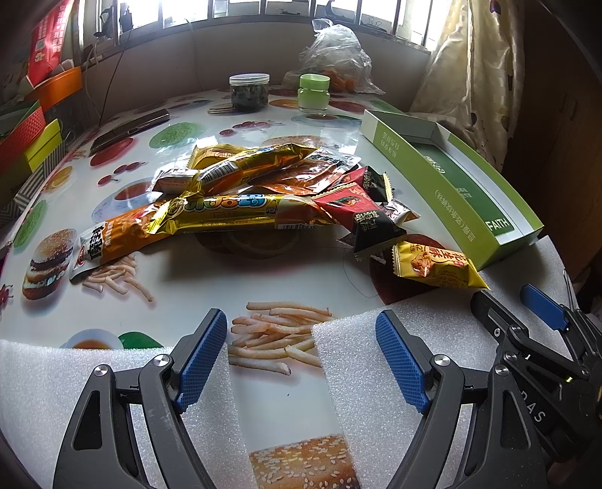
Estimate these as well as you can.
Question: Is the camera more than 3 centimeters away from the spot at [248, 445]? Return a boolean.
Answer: true

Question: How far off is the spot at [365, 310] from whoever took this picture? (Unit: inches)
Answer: 5.1 inches

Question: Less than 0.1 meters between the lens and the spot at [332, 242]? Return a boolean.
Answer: false

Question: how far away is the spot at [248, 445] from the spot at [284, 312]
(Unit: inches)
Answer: 3.0 inches

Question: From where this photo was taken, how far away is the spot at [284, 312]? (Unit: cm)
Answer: 12.7 centimeters

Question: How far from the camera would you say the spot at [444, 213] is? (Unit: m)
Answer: 0.179 meters

